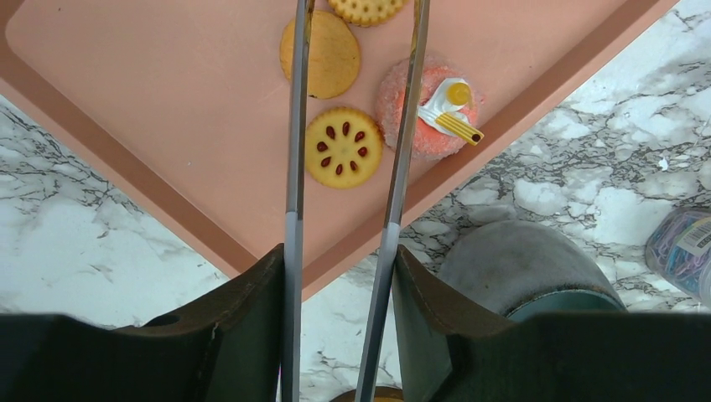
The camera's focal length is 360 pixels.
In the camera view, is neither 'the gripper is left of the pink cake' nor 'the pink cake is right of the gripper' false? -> yes
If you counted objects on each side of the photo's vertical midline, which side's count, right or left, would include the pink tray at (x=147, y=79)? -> left
